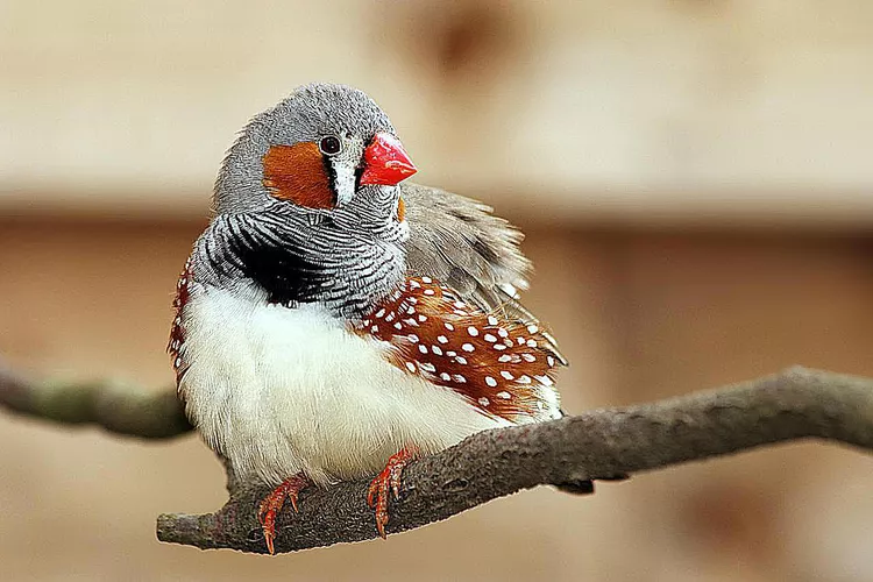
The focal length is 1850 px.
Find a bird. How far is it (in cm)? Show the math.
Position in the image: (349, 310)
Opposite edges: (279, 104), (384, 537)
Size in the image = sqrt((384 - 279)**2 + (537 - 104)**2) = 446 px
Physical size ~ 7.3 cm
Depth = focal length * physical size / size in the image = 1850 * 7.3 / 446 = 30.3 cm
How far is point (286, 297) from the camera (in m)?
0.299
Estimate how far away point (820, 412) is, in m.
0.205
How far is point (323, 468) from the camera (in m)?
0.308
